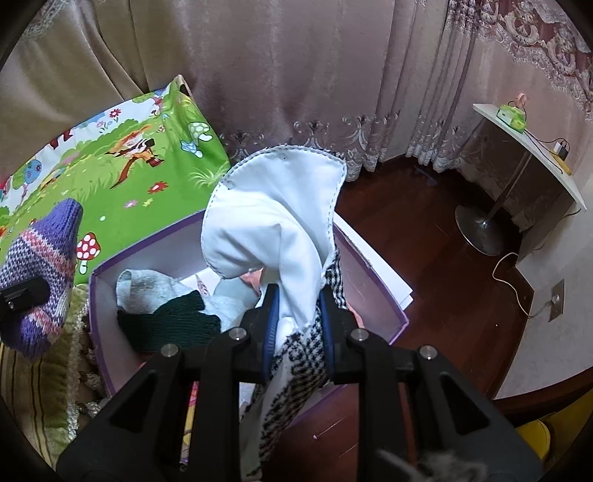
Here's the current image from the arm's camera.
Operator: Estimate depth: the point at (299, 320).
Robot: 0.09 m
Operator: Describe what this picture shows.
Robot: A black gripper holds a white and black-checked cloth over a lilac bin of fabric items, in a room with long curtains and a dark wooden floor.
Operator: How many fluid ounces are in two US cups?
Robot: 16 fluid ounces
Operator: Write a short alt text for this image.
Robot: A gripper lifting a checked cloth with a white lining above a bin of clothing.
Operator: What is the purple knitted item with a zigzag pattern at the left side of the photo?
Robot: A knitted mitten or sock
